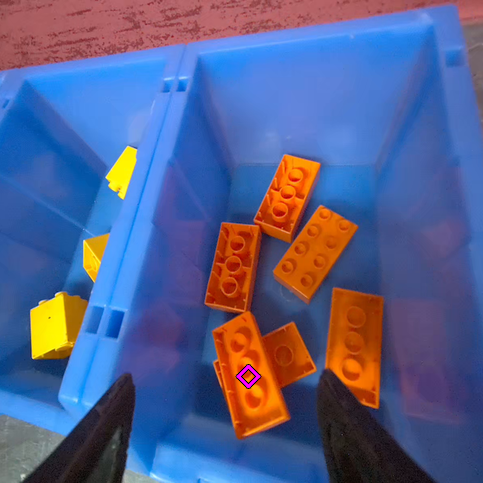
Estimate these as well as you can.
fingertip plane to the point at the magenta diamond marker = 5.4 cm
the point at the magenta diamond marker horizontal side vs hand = right
